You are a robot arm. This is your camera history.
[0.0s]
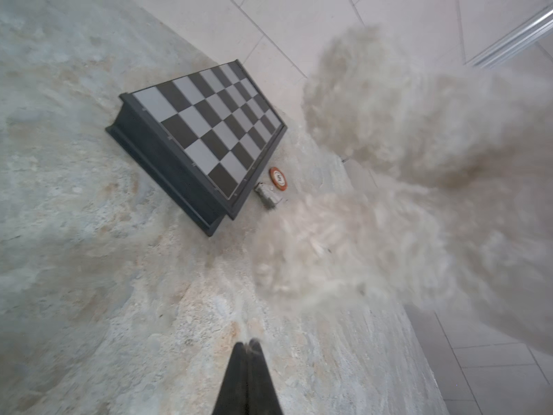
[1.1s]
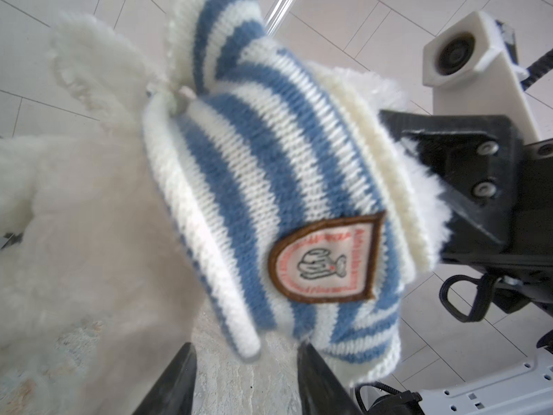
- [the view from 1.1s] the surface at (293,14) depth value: 0.71 meters
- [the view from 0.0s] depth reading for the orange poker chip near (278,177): 0.38 meters
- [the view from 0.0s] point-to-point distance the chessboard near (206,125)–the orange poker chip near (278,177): 0.17 meters
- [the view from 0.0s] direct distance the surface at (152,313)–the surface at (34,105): 0.16 meters
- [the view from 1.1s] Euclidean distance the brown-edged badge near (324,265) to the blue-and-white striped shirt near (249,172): 0.04 meters
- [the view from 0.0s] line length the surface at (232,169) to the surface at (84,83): 0.15 meters
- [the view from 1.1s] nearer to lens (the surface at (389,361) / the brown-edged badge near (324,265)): the brown-edged badge near (324,265)
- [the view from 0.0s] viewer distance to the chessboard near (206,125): 0.23 meters
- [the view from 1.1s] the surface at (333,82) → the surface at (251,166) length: 0.03 meters
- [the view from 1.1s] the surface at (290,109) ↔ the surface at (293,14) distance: 0.82 meters
